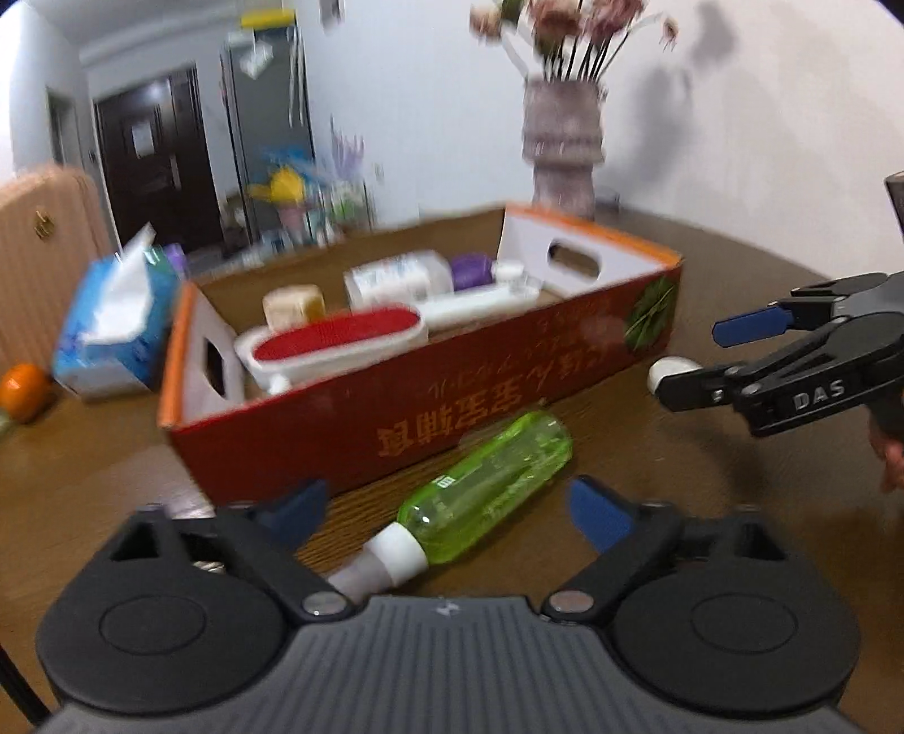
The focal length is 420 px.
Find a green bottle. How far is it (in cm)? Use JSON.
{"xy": [450, 513], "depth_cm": 16.1}
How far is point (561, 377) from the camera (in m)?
0.241
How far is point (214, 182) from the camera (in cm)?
357.1
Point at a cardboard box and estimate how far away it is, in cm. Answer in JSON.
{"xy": [353, 429], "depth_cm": 18.3}
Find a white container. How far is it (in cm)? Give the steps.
Position in the image: (416, 276)
Edge pixels: (348, 294), (449, 268)
Apparent size = √((449 - 348)² + (294 - 268)²) = 104 px
Real size ≈ 8.3 cm
Distance from the camera = focal length · real size / apparent size = 420 · 8.3 / 104 = 33.5 cm
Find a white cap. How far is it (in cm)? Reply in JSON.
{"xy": [396, 549], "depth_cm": 14.8}
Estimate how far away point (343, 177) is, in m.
2.182
